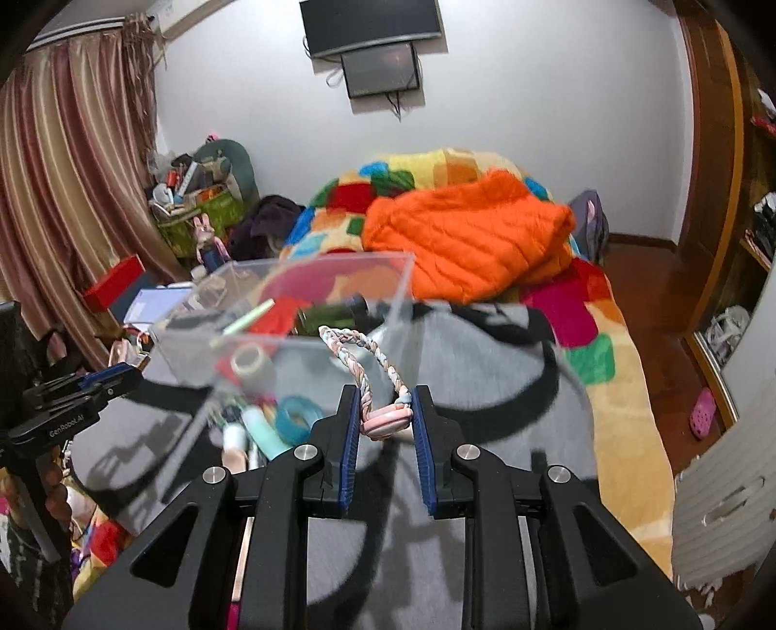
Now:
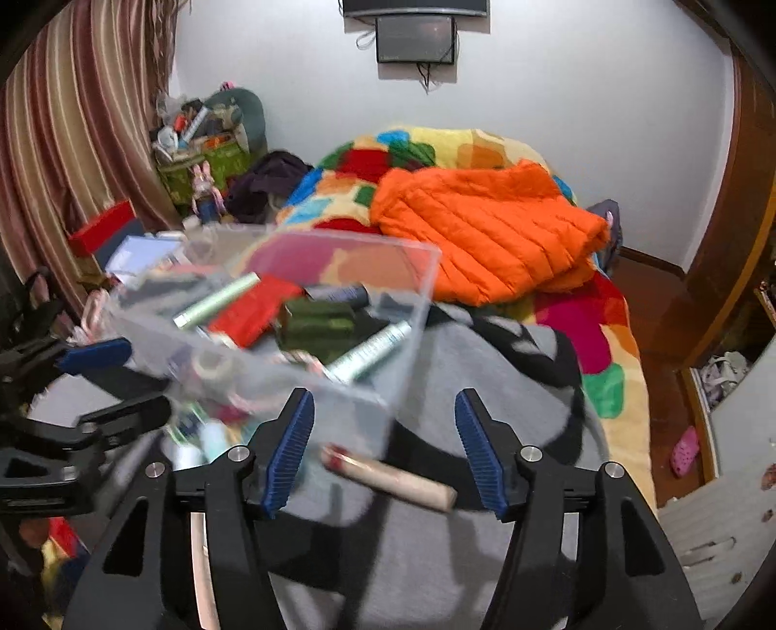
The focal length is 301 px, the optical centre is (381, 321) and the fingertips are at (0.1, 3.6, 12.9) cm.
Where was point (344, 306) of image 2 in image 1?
[347, 310]
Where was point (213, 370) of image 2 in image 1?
[249, 367]
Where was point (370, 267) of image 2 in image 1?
[365, 281]
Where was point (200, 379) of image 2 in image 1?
[238, 378]
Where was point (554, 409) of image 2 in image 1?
[526, 364]
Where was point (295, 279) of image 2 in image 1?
[306, 298]
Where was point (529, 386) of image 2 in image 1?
[502, 349]
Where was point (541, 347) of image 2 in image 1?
[513, 319]
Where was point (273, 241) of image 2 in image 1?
[283, 272]
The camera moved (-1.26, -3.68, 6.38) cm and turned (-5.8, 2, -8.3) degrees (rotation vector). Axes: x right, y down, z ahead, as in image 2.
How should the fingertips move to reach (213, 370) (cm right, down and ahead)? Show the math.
In image 1: (249, 367)
Lens distortion: too large to triangulate
Depth by eye ≈ 16.6 cm
Right of the camera ≈ -10.6 cm
Down from the camera ≈ 3.1 cm
From the fingertips = (right, down, depth) - fingertips = (-10.6, 3.1, 16.6) - (0.1, 3.6, 12.9) = (-10.7, -0.5, 3.7) cm
Between the fingers? no
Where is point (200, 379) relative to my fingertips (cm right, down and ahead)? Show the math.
In image 1: (238, 378)
Lens distortion: too large to triangulate
Depth by eye ≈ 18.6 cm
Right of the camera ≈ -13.1 cm
Down from the camera ≈ 4.2 cm
From the fingertips = (right, down, depth) - fingertips = (-13.1, 4.2, 18.6) - (0.1, 3.6, 12.9) = (-13.2, 0.6, 5.7) cm
Between the fingers? no
